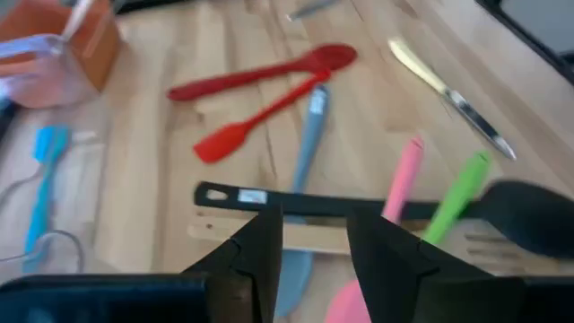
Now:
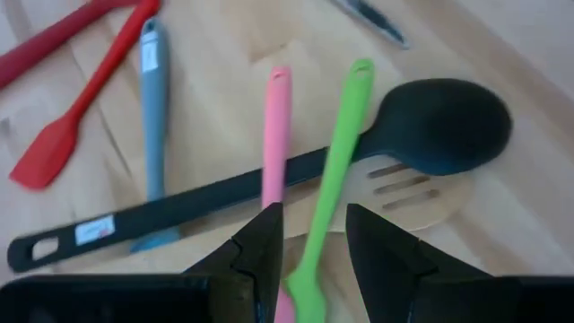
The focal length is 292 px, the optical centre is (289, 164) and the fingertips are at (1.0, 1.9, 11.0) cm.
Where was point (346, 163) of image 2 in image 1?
[452, 218]
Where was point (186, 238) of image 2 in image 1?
[310, 225]
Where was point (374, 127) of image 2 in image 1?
[481, 201]
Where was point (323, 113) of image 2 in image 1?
[434, 183]
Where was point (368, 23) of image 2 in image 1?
[484, 134]
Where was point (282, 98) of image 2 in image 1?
[413, 159]
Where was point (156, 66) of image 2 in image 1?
[321, 113]
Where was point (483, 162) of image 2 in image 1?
[571, 258]
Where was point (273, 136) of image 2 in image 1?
[401, 180]
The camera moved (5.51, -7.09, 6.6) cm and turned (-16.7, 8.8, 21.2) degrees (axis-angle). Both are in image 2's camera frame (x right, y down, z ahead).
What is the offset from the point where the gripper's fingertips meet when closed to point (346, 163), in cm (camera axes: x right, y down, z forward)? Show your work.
In image 1: (452, 218)
Lens distortion: small
With the camera's turn undone = (452, 218) rotated by (16.7, -8.8, -21.2) degrees = (393, 82)
Shift in y = 82 - 163 = -81 px
Pixels from centre = 82 - 164 = -82 px
Depth = (focal length * move down - pixels from centre * move ahead) / shift = (292 * (-7.09) - (-82) * 6.6) / (-81) = (-2070.28 - (-541.2)) / (-81) = -1529.08 / (-81) = 18.9 cm
Right of the camera = (x - centre x) * depth / focal length = (346 - 289) * 18.9 / 292 = 3.7 cm
Down from the camera = (y - centre y) * depth / focal length = (163 - 164) * 18.9 / 292 = -0.1 cm
From the fingertips = (right, down, depth) - fingertips = (3.7, -0.1, 18.9) - (1.0, 1.9, 11.0) = (2.7, -2.0, 7.9) cm
Between the fingers? no
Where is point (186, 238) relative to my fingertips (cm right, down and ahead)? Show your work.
In image 1: (310, 225)
Lens distortion: small
With the camera's turn undone = (310, 225) rotated by (16.7, -8.8, -21.2) degrees = (271, 137)
Shift in y = 137 - 238 = -101 px
Pixels from centre = 137 - 164 = -27 px
Depth = (focal length * move down - pixels from centre * move ahead) / shift = (292 * (-7.09) - (-27) * 6.6) / (-101) = (-2070.28 - (-178.2)) / (-101) = -1892.08 / (-101) = 18.7 cm
Right of the camera = (x - centre x) * depth / focal length = (186 - 289) * 18.7 / 292 = -6.6 cm
Down from the camera = (y - centre y) * depth / focal length = (238 - 164) * 18.7 / 292 = 4.7 cm
From the fingertips = (right, down, depth) - fingertips = (-6.6, 4.7, 18.7) - (1.0, 1.9, 11.0) = (-7.6, 2.8, 7.7) cm
Between the fingers? no
